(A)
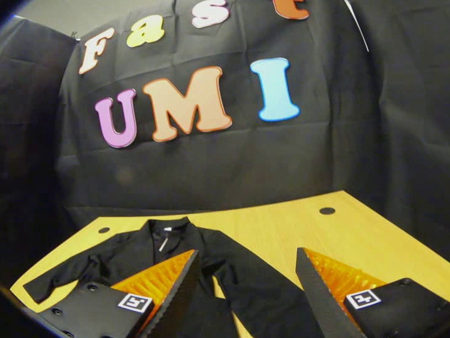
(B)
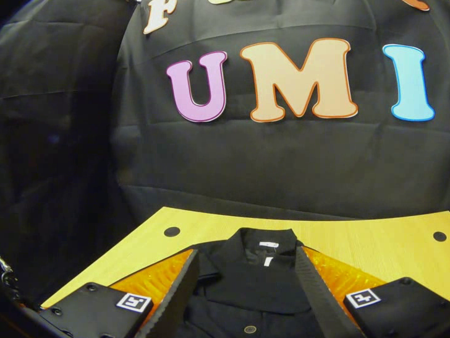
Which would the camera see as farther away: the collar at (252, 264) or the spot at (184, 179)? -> spot at (184, 179)
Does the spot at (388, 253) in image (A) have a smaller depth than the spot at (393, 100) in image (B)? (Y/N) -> Y
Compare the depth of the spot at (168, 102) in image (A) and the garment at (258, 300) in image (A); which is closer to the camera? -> garment at (258, 300) in image (A)
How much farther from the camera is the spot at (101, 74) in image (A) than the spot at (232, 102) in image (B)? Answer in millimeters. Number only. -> 154
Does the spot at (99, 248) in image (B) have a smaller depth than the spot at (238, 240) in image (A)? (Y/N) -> N
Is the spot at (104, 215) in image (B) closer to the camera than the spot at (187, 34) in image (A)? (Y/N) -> N
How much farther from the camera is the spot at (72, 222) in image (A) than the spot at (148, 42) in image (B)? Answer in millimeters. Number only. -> 292
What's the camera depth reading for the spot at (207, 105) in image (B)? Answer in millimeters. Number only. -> 714
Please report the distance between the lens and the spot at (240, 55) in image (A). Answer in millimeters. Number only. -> 727
